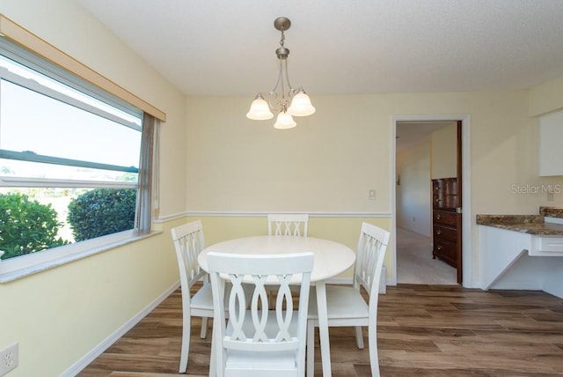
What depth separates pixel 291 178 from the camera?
9.95ft

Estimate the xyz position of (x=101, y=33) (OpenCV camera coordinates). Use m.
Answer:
(-1.27, -1.09, 1.74)

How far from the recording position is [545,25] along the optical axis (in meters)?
1.71

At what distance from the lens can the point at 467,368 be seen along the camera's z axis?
1.59m

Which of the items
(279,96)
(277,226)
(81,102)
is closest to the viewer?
(81,102)

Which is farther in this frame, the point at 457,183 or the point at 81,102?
the point at 457,183

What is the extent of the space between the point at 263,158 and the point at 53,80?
6.43ft

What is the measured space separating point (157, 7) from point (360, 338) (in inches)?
103

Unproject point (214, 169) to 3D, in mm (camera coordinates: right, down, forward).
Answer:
(-845, -238, 3090)

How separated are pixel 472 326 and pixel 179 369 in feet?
7.64

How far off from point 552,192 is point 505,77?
1.44 metres

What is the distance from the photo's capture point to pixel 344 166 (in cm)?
300

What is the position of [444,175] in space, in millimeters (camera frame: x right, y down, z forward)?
(2788, -218, 4203)

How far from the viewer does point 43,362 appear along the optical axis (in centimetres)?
135

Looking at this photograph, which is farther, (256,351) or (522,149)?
(522,149)

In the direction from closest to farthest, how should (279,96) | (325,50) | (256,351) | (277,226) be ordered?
(256,351), (325,50), (277,226), (279,96)

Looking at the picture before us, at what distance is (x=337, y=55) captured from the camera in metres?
2.10

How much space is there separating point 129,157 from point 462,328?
3191 millimetres

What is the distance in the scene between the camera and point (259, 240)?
2148 mm

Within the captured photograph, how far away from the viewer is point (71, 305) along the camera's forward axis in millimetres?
1522

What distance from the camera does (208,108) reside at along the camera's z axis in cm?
307

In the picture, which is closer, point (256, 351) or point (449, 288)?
point (256, 351)

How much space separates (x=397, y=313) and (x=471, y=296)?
1030 mm
